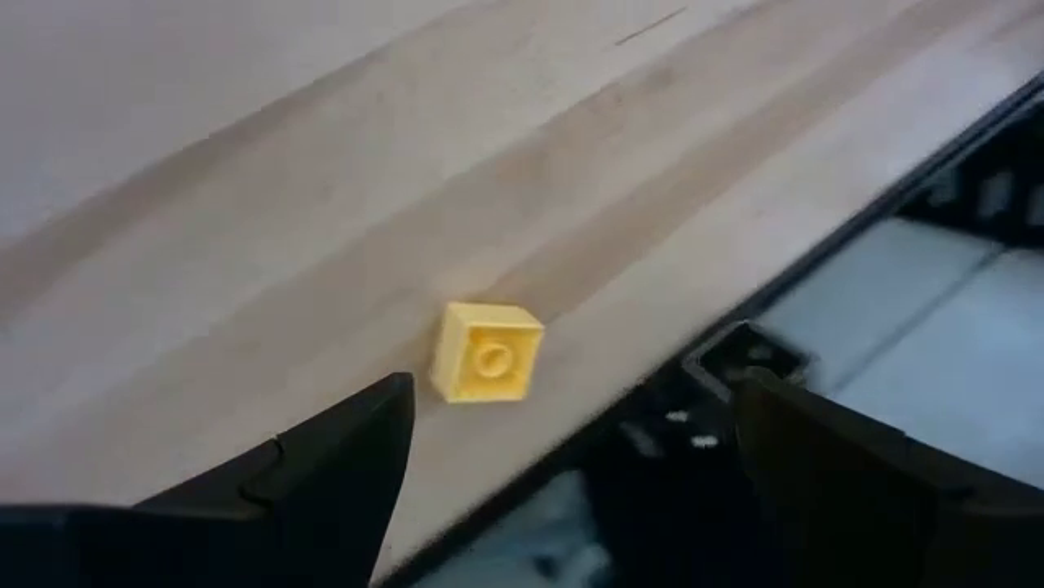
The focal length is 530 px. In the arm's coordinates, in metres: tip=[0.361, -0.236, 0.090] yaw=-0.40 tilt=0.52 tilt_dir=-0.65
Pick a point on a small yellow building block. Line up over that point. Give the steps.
Small yellow building block: at (491, 335)
Going straight down, the gripper lands at: (420, 241)
Gap right in the image ≈ 0.017 m
Gap up in the image ≈ -0.032 m
Image right, in the arm's axes = (cos(yaw), sin(yaw)) = (cos(-0.40), sin(-0.40)) = (0.921, -0.389)
Image up, in the arm's axes = (-sin(yaw), cos(yaw)) = (0.389, 0.921)
Move = gap right × image right + gap up × image up = 0.017 × (0.921, -0.389) + (-0.032) × (0.389, 0.921) = (0.003, -0.036) m
Target = tip + move = (0.361, -0.236) + (0.003, -0.036) = (0.364, -0.272) m
Length of the move = √(0.003² + (-0.036)²) = 0.036 m
Lined up before the move (within 0.02 m)? 0.036 ≥ 0.02, so no
